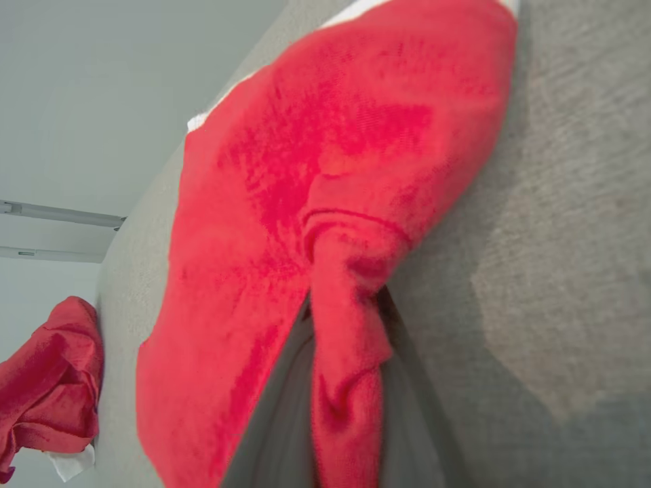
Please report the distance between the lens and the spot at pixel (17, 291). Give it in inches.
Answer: Approx. 32 in.
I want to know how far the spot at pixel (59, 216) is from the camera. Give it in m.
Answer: Approx. 0.94 m.
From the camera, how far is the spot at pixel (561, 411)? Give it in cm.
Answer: Approx. 7 cm.
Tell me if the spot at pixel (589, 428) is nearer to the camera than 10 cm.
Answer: Yes.
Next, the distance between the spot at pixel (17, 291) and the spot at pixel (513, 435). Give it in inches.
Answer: Approx. 43 in.
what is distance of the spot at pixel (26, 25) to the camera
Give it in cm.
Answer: Approx. 47 cm.
